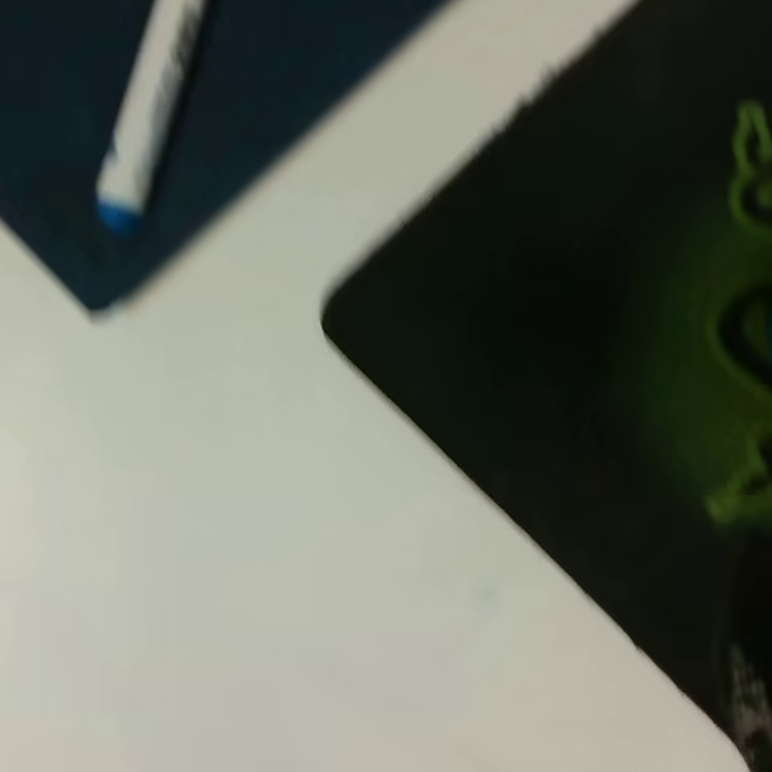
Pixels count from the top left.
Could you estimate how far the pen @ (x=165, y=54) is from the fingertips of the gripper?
Around 277 millimeters
